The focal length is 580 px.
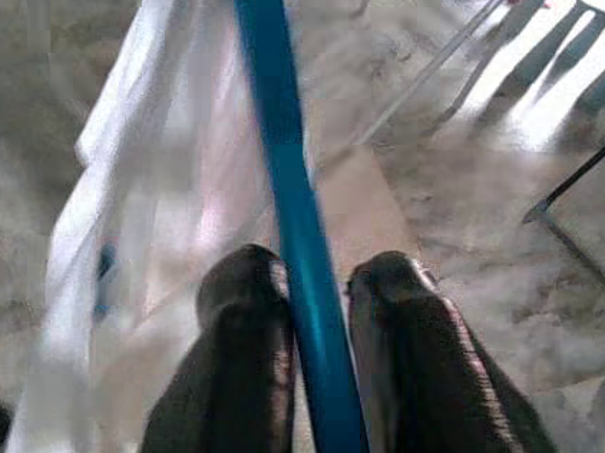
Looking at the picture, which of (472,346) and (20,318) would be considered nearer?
(472,346)

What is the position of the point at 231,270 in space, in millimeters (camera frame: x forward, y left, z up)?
(91, 11, -7)

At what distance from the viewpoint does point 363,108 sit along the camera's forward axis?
52.84 inches

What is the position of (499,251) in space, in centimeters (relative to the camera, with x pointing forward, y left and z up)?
(121.7, -40.8, -5.3)

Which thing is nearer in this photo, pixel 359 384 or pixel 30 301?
pixel 359 384

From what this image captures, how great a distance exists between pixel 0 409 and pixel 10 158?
43.1cm

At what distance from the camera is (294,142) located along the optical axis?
3.83 inches

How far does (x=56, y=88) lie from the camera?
1.069 meters

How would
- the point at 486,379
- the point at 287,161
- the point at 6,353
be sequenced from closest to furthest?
the point at 486,379
the point at 287,161
the point at 6,353

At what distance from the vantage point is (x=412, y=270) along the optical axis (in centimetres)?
9.3

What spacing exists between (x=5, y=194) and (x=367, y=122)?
76.3 cm

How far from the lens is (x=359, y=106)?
133.8 cm

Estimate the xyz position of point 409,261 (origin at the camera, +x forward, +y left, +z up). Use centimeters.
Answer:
(9.6, -1.8, -0.6)

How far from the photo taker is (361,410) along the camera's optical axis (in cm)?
7.8

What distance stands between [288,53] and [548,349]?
1.141 metres

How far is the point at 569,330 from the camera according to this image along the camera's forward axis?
3.791 ft

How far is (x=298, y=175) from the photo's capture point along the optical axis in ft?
0.316

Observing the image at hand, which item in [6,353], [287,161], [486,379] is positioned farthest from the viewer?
[6,353]

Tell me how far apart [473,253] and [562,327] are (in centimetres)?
22.3

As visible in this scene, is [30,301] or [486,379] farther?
[30,301]

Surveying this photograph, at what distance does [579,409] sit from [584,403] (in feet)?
0.059

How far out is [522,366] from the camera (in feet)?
3.469

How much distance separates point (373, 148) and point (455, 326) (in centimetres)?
121.2
